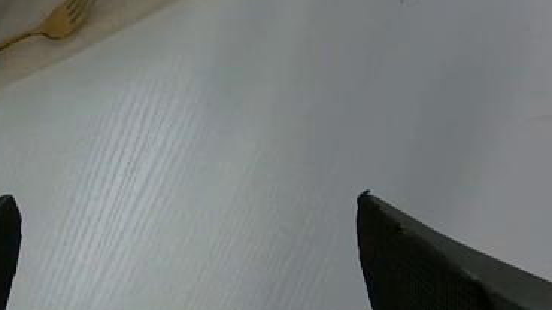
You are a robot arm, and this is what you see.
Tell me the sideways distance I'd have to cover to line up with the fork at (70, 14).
left by 3.1 inches

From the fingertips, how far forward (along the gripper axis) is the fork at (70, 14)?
~9.1 inches

